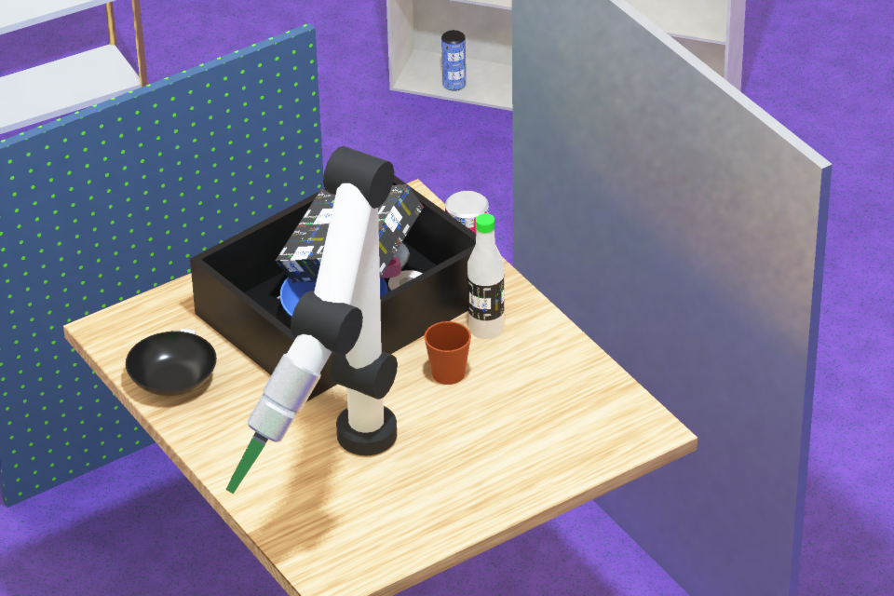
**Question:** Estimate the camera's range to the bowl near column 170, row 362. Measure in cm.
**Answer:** Somewhere near 501cm.

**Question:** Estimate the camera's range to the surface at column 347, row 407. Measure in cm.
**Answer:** Somewhere near 487cm.

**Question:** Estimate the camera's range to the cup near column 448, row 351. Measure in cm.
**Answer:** Somewhere near 490cm.

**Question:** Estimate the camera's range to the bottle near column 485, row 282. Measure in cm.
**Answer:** Somewhere near 497cm.

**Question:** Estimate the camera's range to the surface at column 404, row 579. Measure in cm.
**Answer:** Somewhere near 462cm.

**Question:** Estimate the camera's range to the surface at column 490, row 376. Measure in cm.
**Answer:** Somewhere near 497cm.

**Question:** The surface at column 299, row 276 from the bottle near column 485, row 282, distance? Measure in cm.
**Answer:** Around 33cm, point to point.

